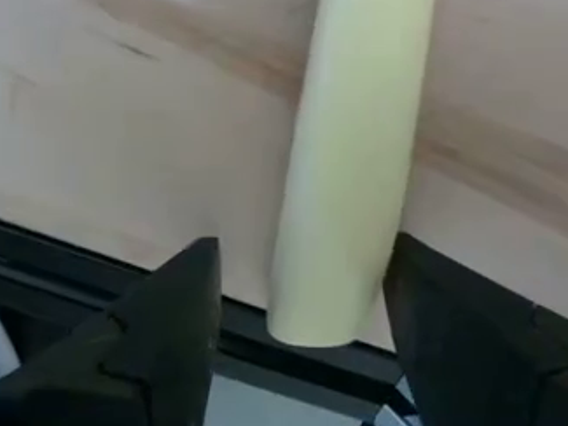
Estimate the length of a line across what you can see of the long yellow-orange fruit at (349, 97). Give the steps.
True size ~ 1.6 cm
Endpoints: (305, 90), (417, 109)
Size in the image = sqrt((417 - 305)**2 + (109 - 90)**2) = 114 px
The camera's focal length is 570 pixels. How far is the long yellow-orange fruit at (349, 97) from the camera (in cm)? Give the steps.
Distance = focal length * true size / size in the image = 570 * 1.6 / 114 = 8.0 cm
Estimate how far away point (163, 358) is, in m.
0.07
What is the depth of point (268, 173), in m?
0.09
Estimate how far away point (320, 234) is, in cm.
8.7
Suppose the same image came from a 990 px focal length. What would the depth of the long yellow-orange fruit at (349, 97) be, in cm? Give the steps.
Distance = focal length * true size / size in the image = 990 * 1.6 / 114 = 13.9 cm
